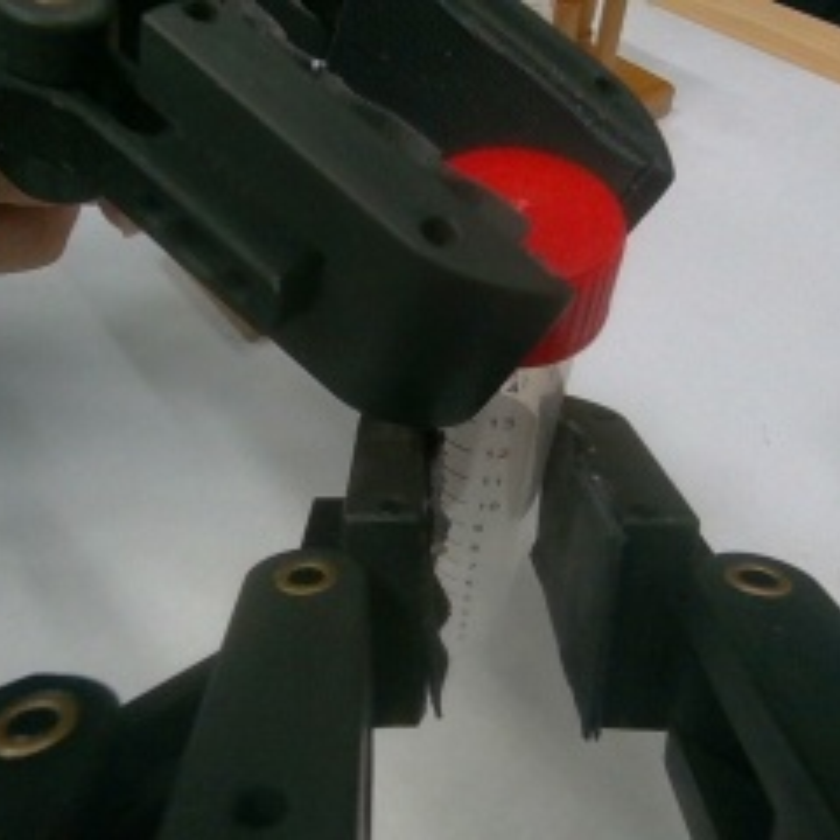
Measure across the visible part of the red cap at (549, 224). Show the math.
True size ≈ 2.1 cm
Edges: (522, 150), (591, 337)
Apparent size = √((591 - 522)² + (337 - 150)²) = 199 px
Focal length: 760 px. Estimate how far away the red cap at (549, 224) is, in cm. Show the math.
Distance from the camera = focal length · true size / apparent size = 760 · 2.1 / 199 = 8.0 cm
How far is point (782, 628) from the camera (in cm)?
6.4
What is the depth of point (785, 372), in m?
0.270
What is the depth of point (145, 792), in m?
0.062
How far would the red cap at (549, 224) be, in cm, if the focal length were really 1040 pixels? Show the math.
Distance from the camera = focal length · true size / apparent size = 1040 · 2.1 / 199 = 11.0 cm
